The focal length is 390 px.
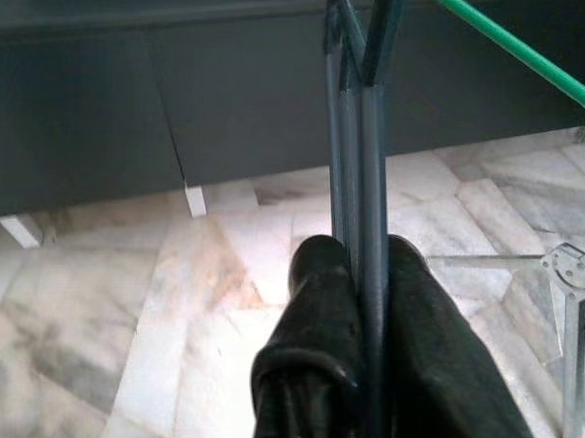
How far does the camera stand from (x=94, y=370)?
766mm

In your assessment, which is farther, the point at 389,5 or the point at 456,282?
the point at 456,282

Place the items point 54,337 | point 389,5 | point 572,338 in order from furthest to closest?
point 54,337, point 572,338, point 389,5

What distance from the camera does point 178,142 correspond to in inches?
27.04

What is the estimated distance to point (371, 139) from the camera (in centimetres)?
7.8

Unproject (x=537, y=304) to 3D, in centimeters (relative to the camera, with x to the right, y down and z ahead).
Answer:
(56.6, 19.8, 88.2)

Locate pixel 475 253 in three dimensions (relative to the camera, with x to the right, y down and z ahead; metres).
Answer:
(0.457, 0.087, 0.956)

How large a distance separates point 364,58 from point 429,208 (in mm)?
1025

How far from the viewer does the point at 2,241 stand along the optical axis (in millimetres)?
932

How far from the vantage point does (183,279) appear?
0.888 m

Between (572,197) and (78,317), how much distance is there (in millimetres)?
1311

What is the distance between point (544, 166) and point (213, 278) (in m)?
1.026

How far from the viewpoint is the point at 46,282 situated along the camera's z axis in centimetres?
87.4

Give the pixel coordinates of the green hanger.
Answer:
(509, 49)

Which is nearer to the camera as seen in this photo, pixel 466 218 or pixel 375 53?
pixel 375 53

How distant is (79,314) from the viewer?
0.832 metres

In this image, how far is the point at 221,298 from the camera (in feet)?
2.827

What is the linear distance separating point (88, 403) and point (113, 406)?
50 millimetres
